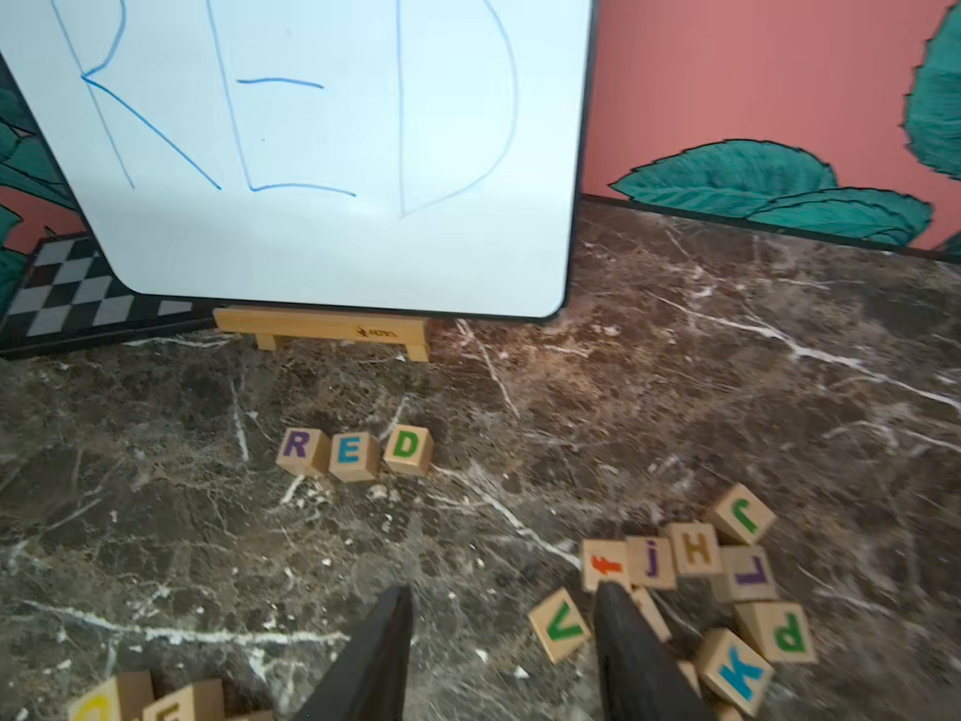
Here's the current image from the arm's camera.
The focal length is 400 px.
**Suppose another picture is butted against this photo's left edge. Is the whiteboard at pixel <300, 151> nearer that shared border than the opposite edge?
1: no 2: yes**
2

**Turning the picture 90 degrees anticlockwise into portrait, which half would hold the wooden stand at pixel <272, 324>, the top or bottom?
1: top 2: bottom**
2

**If the camera had to face the whiteboard at pixel <300, 151> squarely, which way would it rotate, right or left?
1: left 2: right**
1

**If the image were cropped to keep only x >= width / 2, would the wooden stand at pixel <272, 324> be cut out?
1: no 2: yes**
2

